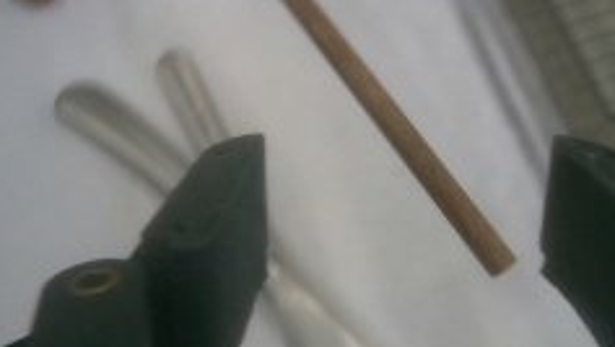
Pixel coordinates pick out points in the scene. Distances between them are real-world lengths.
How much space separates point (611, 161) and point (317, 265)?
0.140 m

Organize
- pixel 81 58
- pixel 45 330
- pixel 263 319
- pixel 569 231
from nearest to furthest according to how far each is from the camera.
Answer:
pixel 45 330 → pixel 569 231 → pixel 263 319 → pixel 81 58

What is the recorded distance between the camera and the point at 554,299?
0.217m

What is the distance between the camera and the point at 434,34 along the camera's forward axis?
0.799 feet

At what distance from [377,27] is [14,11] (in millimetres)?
147

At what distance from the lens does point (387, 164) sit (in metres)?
0.226

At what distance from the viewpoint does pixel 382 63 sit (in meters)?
0.237

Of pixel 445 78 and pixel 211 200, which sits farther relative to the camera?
pixel 445 78

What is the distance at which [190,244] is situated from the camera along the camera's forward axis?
0.229ft

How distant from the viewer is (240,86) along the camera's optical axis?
0.229 metres

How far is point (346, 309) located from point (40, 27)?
16.2 centimetres

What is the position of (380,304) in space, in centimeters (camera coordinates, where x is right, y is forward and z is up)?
(2.7, 21.1, -4.9)

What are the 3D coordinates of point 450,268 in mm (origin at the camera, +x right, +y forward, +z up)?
(56, 217, -37)

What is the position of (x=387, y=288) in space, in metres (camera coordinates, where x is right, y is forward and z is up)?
(0.031, 0.213, -0.043)

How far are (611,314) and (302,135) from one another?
158 millimetres

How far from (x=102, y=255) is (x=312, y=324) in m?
0.081

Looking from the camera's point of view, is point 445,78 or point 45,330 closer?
point 45,330

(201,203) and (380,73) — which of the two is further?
(380,73)

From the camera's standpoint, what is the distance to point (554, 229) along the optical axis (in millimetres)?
94

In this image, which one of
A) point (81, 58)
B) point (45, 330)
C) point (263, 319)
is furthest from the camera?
point (81, 58)

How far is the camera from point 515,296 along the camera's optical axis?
216mm

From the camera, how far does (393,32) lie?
0.793 feet
